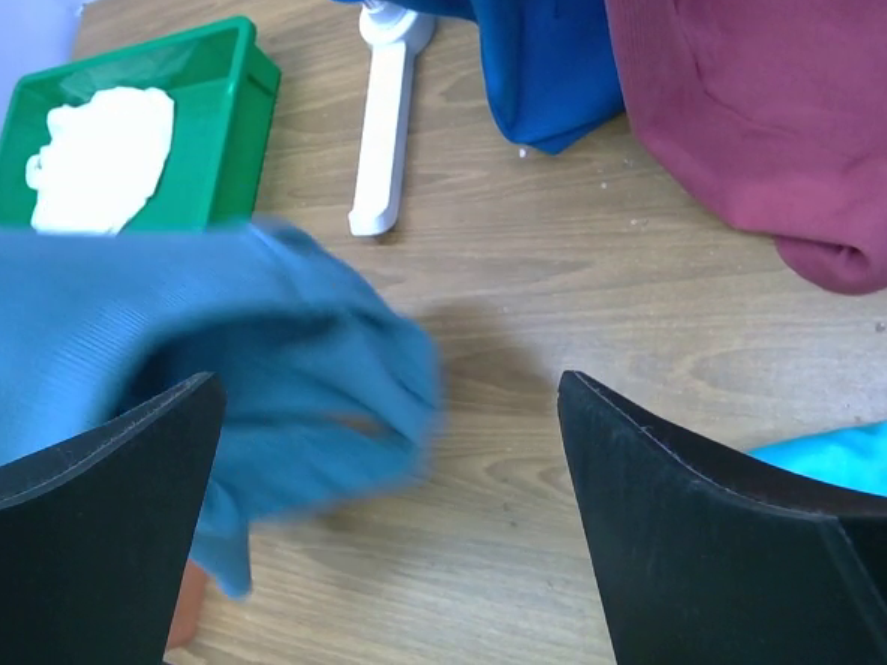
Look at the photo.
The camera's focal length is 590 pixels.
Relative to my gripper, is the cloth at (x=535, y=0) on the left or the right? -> Right
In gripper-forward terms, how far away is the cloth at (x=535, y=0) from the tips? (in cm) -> Roughly 31.5 centimeters
